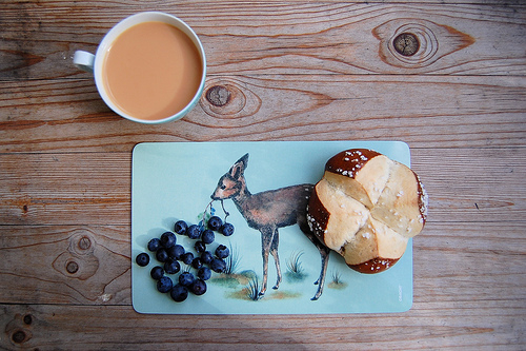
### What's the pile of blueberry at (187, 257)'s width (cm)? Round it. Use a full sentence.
Edge to edge, the pile of blueberry at (187, 257) spans 8 cm.

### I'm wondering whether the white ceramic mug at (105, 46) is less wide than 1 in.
No.

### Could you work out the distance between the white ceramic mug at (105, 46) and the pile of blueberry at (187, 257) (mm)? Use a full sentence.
From the white ceramic mug at (105, 46) to the pile of blueberry at (187, 257) it is 180 mm.

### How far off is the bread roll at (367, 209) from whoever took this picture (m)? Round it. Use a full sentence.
The bread roll at (367, 209) appears at a camera distance of 0.39 m.

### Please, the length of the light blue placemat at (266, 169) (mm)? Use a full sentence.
Measured end to end, the light blue placemat at (266, 169) is approximately 254 mm.

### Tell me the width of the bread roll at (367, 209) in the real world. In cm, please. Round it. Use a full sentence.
The bread roll at (367, 209) has a width of 10 cm.

